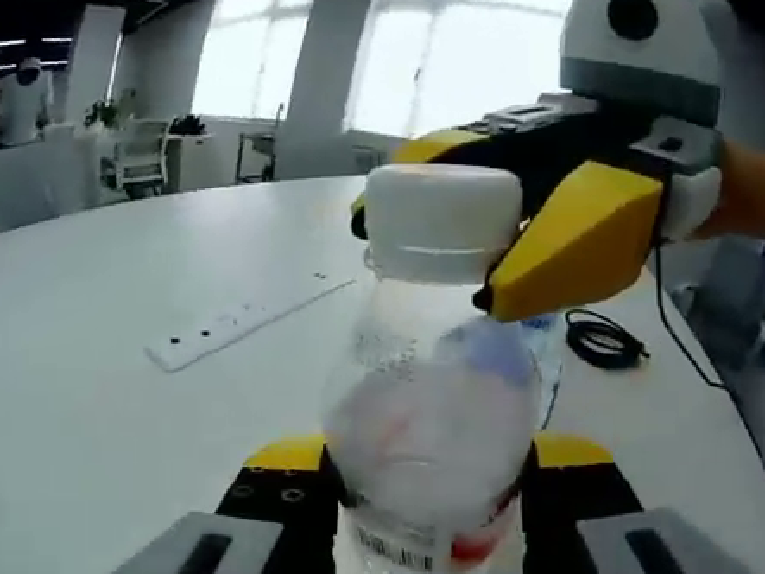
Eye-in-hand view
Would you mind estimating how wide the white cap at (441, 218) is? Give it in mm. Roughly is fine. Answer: A gripper closing on the white cap at (441, 218) needs an opening of about 32 mm.
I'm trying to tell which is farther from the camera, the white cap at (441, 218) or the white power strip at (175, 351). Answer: Between the white cap at (441, 218) and the white power strip at (175, 351), the one lying at greater depth is the white power strip.
